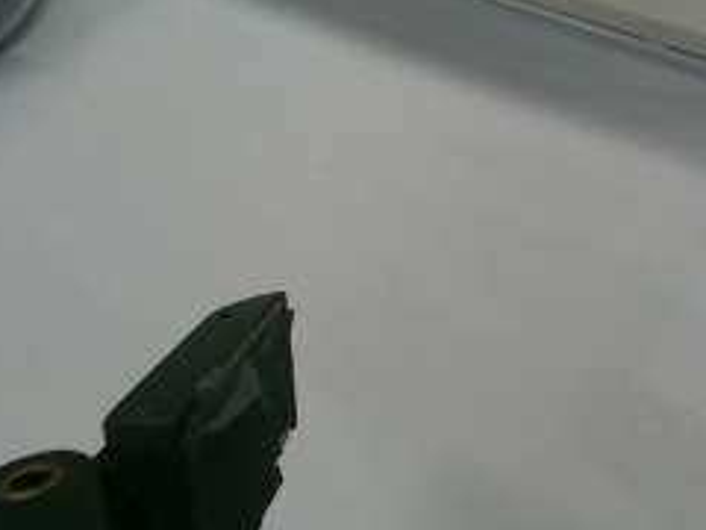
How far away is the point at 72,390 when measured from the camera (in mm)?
222

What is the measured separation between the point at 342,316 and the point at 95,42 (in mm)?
201

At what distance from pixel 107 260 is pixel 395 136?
11.5 cm

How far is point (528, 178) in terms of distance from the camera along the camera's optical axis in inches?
8.73

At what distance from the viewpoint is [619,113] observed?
227 mm

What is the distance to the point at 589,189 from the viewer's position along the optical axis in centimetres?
21.2

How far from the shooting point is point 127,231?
25.5 centimetres

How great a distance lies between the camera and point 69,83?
0.31 m

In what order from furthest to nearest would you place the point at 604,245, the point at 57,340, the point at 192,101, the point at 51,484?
the point at 192,101, the point at 57,340, the point at 604,245, the point at 51,484

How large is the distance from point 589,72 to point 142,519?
0.23m

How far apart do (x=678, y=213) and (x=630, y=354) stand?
2.16 inches

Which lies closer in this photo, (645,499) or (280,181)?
(645,499)

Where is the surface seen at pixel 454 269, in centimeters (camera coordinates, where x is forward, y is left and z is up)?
(21.0, -3.4, -0.1)

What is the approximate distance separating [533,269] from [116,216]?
159 mm

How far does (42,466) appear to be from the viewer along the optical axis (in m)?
0.07

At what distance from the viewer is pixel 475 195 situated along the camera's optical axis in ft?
0.73

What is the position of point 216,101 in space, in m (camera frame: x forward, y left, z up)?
(0.284, 0.055, 0.068)

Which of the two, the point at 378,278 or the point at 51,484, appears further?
the point at 378,278

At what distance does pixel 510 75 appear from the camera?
0.25 metres

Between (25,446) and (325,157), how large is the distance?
13.8cm

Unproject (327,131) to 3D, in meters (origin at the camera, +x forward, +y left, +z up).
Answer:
(0.258, 0.008, 0.052)

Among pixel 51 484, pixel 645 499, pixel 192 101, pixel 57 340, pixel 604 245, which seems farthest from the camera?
pixel 192 101

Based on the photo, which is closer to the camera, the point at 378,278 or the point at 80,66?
the point at 378,278
